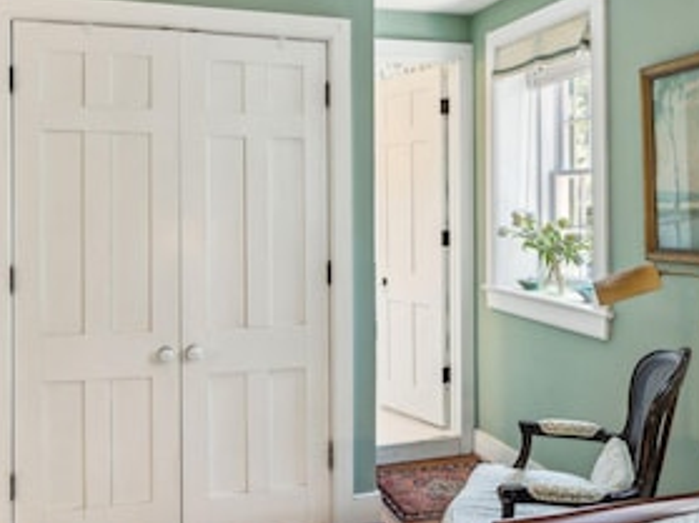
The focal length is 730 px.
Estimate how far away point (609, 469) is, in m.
2.336
